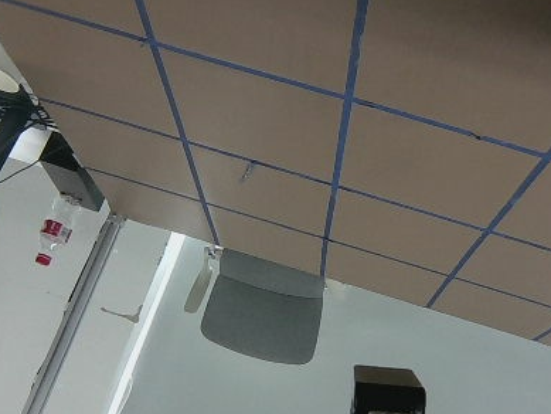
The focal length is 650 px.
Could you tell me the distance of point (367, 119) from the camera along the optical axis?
80.0 centimetres

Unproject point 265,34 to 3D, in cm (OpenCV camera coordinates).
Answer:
(-1.0, -18.2, 71.4)

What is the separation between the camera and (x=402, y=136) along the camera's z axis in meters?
0.807

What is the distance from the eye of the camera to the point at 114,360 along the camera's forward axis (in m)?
2.053

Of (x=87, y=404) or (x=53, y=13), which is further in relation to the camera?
(x=87, y=404)

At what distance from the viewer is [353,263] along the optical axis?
1301 millimetres

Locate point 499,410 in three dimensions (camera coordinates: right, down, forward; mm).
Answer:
(624, 567, 1753)

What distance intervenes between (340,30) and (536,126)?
23.5 cm

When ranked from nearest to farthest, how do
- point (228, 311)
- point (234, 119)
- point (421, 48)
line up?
point (421, 48) → point (234, 119) → point (228, 311)

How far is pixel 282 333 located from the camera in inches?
74.24

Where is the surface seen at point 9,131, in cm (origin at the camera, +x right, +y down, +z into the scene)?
(-47.3, -13.3, 122.5)

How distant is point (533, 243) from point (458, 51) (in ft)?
1.428

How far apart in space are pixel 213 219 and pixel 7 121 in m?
0.410

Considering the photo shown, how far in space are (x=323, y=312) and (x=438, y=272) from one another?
30.44 inches

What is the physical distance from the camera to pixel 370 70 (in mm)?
708

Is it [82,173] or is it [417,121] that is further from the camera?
[82,173]

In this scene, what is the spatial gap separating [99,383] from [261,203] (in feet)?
3.794

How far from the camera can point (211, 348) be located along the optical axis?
6.516 feet

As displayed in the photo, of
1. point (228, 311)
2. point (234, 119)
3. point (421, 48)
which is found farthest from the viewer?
point (228, 311)

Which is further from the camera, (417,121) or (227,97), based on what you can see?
(227,97)

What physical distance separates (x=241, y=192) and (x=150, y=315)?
1.020 meters

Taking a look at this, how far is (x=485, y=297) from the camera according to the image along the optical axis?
1240 mm

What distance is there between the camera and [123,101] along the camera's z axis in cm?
97.8
